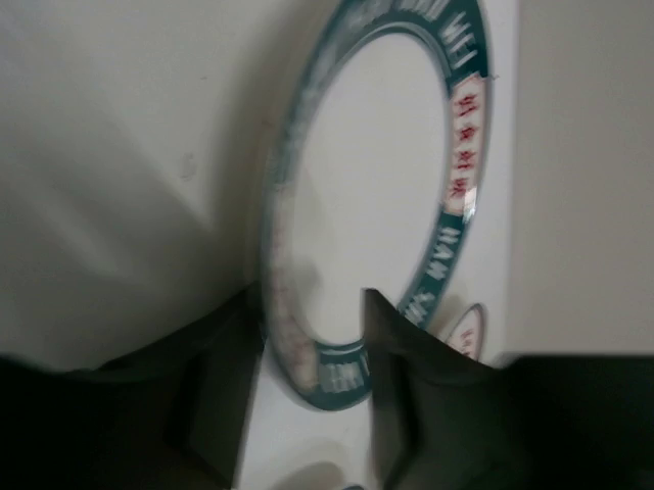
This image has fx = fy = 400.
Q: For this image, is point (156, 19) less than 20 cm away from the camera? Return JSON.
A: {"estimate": true}
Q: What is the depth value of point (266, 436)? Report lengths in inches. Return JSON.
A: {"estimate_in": 7.4}
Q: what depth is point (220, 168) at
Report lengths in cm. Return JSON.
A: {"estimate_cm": 12.4}
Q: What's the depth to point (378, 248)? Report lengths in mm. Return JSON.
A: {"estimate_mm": 224}
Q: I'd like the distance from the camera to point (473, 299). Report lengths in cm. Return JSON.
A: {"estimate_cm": 44.9}
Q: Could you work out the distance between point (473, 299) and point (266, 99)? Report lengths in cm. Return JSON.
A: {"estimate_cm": 38.2}
